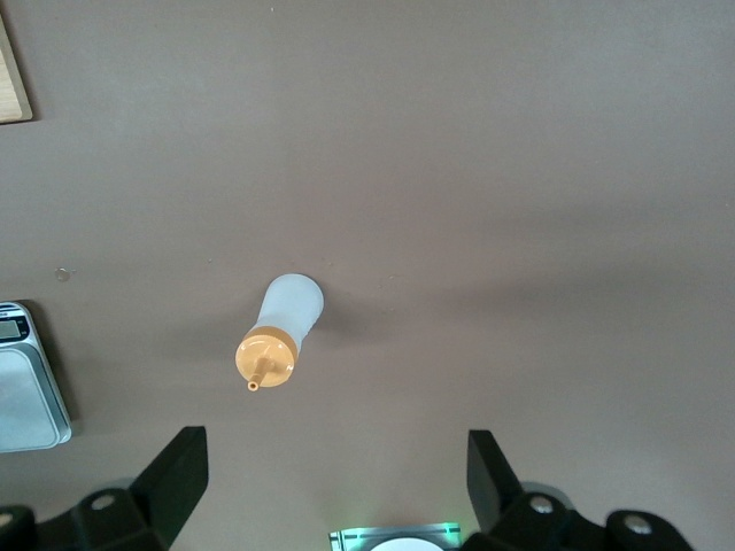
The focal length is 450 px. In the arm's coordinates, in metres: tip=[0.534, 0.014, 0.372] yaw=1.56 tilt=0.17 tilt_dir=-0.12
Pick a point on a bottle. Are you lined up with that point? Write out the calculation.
Bottle: at (267, 356)
Going straight down, the gripper lands at: (363, 239)
Offset right in the picture ≈ -0.084 m
Offset up in the picture ≈ -0.074 m
Picture right, in the arm's axes = (cos(yaw), sin(yaw)) = (cos(1.56), sin(1.56)) = (0.011, 1.000)
Picture up, in the arm's axes = (-sin(yaw), cos(yaw)) = (-1.000, 0.011)
Move = offset right × picture right + offset up × picture up = -0.084 × (0.011, 1.000) + (-0.074) × (-1.000, 0.011) = (0.073, -0.085) m
Target = tip + move = (0.534, 0.014) + (0.073, -0.085) = (0.607, -0.071) m
Distance to move = √(0.073² + (-0.085)²) = 0.112 m
Lined up (within 0.02 m)? 0.112 ≥ 0.02, so no
